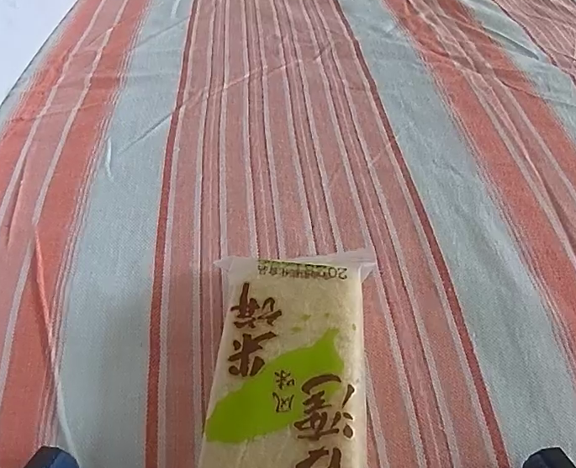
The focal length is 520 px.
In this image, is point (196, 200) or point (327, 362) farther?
point (196, 200)

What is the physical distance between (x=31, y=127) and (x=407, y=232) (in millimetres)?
164

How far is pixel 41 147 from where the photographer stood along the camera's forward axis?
0.639ft

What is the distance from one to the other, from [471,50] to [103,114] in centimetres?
18.1

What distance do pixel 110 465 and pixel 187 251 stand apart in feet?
0.22

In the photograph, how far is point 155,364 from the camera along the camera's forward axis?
127mm

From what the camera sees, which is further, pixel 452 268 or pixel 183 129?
pixel 183 129

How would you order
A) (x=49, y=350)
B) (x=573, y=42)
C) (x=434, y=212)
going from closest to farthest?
(x=49, y=350), (x=434, y=212), (x=573, y=42)

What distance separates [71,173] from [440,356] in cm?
14.2

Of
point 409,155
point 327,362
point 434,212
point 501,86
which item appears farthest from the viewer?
point 501,86

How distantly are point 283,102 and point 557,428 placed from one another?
0.512 feet

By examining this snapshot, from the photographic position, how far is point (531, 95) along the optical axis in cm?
21.8

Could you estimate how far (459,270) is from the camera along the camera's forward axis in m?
0.15

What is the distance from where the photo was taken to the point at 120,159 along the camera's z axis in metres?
0.19

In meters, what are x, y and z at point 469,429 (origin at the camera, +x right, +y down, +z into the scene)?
(0.044, 0.046, 0.113)

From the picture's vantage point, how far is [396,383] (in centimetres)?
12.2

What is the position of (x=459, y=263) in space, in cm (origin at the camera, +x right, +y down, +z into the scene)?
(5.1, 0.8, 14.8)

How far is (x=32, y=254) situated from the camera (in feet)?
0.51

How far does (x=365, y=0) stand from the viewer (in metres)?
0.29

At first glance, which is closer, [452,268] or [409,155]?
[452,268]

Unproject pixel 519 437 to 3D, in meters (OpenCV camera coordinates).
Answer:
(0.057, 0.048, 0.110)

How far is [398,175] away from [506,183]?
0.131ft

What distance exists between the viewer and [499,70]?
0.23 meters
